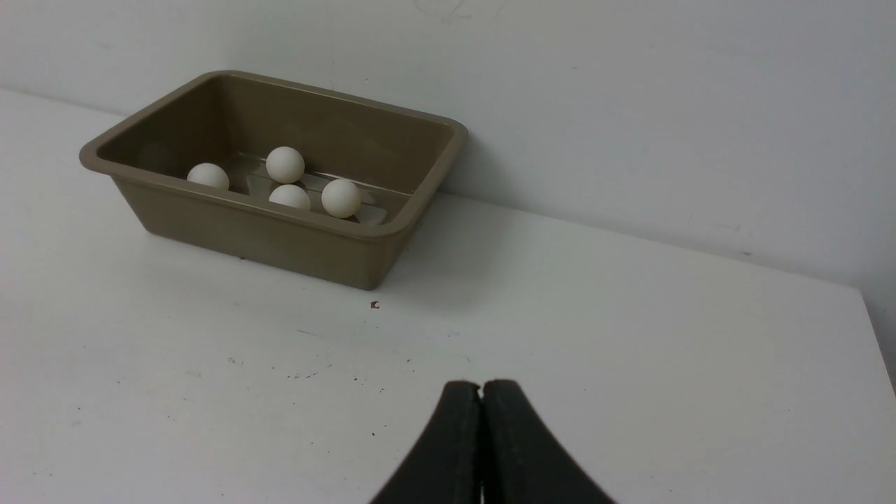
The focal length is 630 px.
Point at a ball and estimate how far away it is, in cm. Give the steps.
Pixel: (284, 163)
Edge pixels: (265, 165), (304, 165)
Size in pixels = 304 - 265 = 39 px
True size ≈ 4.0 cm
Depth = focal length × true size / size in pixels = 630 × 4.0 / 39 = 64.6 cm
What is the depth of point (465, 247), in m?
0.65
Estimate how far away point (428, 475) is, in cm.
8.2
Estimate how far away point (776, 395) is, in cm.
52.9
